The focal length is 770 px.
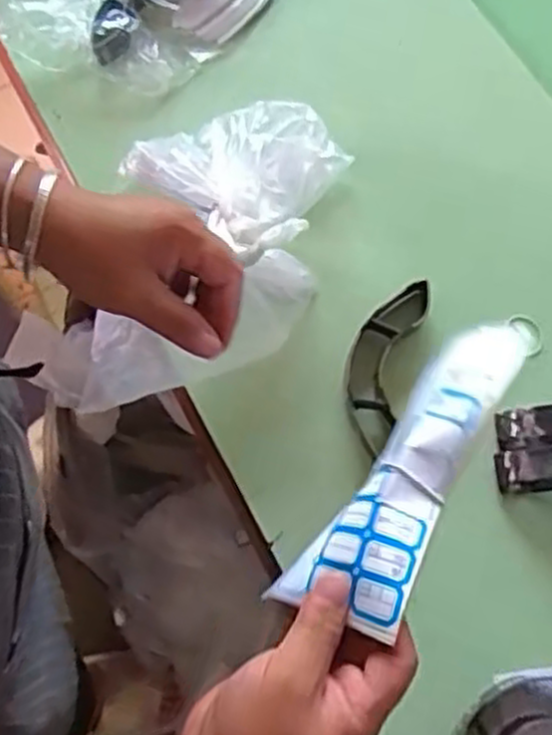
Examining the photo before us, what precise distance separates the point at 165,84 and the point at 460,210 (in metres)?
0.357

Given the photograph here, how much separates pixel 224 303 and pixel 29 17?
53.4 centimetres

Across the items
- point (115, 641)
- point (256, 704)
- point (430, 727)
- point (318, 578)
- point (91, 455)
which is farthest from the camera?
point (115, 641)

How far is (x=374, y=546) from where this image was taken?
0.425 m

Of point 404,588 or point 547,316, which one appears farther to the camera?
point 547,316

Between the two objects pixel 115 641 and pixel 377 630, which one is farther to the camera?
pixel 115 641

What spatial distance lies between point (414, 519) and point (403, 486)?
20 mm

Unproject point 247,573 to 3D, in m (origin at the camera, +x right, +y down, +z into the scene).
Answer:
(-0.029, 0.212, 0.859)

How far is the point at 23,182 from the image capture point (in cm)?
39.0

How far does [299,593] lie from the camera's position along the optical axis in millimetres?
446

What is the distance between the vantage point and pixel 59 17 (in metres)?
0.789

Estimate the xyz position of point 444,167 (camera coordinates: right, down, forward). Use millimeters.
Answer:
(183, -217, 800)

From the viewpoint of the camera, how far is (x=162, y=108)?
811mm

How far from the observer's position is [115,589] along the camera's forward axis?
94.6 centimetres

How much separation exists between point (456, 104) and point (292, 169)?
0.252 meters

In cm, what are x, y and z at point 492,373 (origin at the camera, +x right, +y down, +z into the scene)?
(13.1, 0.2, 46.5)

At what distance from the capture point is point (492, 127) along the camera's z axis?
0.796 metres

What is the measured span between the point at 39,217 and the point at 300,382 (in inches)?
15.39

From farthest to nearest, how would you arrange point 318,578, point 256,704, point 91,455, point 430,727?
1. point 91,455
2. point 430,727
3. point 318,578
4. point 256,704

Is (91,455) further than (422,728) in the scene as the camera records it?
Yes

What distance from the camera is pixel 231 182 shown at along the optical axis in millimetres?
680

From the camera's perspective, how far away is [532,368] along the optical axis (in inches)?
31.43

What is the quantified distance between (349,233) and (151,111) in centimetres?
25.4
